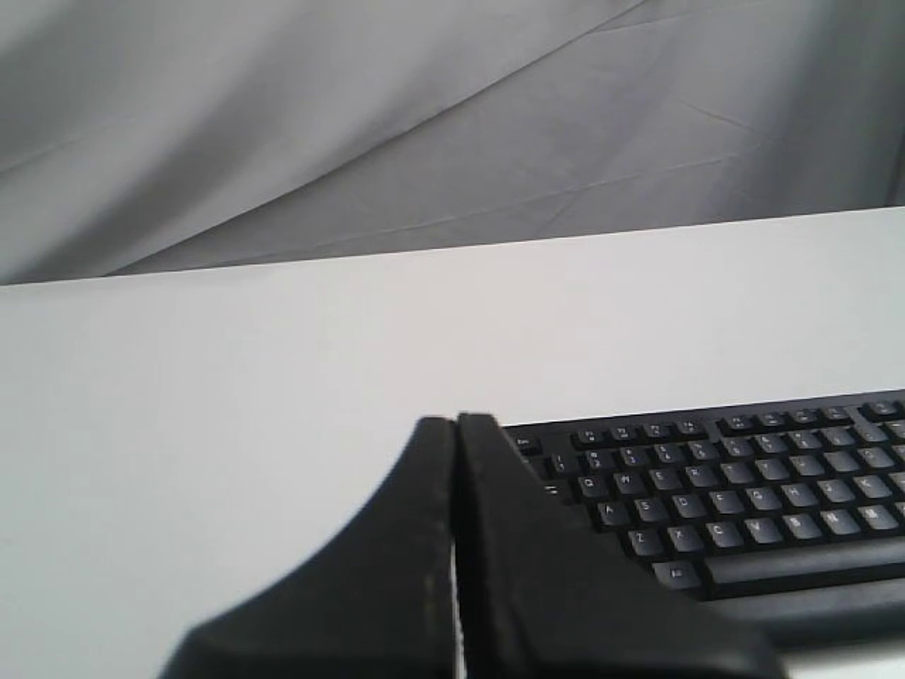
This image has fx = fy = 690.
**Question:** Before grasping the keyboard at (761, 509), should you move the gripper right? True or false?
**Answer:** true

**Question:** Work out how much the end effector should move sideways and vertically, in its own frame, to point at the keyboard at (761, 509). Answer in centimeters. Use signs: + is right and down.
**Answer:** 14.8, 13.8

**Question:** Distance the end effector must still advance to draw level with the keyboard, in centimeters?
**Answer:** 18.2

